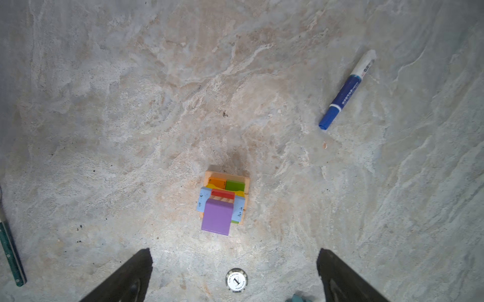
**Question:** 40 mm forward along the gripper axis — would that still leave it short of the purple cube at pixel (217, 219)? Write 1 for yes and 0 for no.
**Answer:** 1

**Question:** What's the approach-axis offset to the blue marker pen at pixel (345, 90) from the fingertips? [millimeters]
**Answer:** Approximately 220 mm.

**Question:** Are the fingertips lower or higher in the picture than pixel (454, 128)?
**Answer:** Lower.

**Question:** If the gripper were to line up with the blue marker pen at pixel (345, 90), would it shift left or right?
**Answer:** Right.

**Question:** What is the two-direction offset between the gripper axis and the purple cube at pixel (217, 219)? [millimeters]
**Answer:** Left: 14 mm / down: 44 mm.

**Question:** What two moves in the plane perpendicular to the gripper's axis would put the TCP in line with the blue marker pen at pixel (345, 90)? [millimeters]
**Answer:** Right: 180 mm / up: 63 mm.

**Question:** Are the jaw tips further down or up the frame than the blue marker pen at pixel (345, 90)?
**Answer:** Down.

